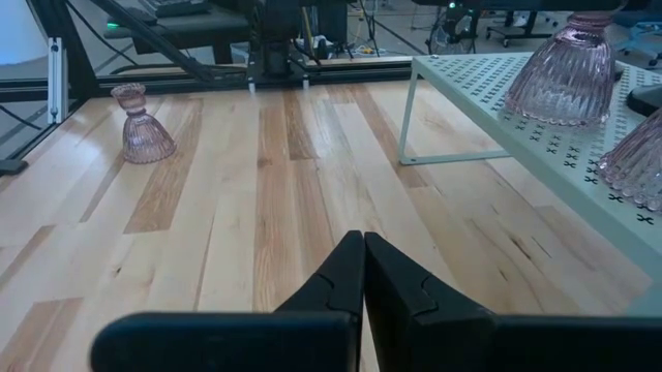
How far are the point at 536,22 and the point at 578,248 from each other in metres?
4.965

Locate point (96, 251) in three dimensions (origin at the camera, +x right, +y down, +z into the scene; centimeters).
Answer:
(-22.5, 6.0, 31.9)

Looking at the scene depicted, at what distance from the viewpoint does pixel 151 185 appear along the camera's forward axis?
0.407 m

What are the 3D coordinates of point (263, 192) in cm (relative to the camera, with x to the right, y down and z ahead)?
(-8.2, 0.5, 39.6)

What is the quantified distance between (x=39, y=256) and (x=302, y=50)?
570mm

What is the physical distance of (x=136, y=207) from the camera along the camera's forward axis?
1.226 ft

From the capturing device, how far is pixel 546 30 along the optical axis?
3.951m

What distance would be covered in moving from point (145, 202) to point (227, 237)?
4.76 inches

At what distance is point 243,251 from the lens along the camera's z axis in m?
0.321

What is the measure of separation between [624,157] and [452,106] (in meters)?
0.445

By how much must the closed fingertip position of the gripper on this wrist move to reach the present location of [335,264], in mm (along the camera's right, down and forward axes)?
(-10, -1, -30)

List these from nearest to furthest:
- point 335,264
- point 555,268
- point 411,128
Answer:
point 335,264 → point 555,268 → point 411,128

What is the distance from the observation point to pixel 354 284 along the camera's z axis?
69mm

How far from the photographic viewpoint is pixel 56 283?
0.289m

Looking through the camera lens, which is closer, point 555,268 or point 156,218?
point 555,268

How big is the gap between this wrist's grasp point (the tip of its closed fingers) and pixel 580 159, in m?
0.167

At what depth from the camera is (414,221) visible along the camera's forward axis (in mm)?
355

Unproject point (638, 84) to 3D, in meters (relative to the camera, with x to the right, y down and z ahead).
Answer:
(0.276, -0.094, 0.302)

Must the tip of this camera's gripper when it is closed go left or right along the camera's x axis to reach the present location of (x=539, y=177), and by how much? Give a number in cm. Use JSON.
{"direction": "right", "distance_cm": 11.3}

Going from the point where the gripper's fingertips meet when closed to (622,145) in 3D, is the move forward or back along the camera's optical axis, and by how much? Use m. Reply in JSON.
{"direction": "forward", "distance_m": 0.073}

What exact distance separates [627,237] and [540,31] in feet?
15.878

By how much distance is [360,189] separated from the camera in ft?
1.311

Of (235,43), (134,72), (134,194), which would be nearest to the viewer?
(134,194)

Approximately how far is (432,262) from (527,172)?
0.218m

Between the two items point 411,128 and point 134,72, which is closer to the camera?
point 411,128

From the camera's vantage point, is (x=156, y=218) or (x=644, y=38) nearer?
(x=156, y=218)

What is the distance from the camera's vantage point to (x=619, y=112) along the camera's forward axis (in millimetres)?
256
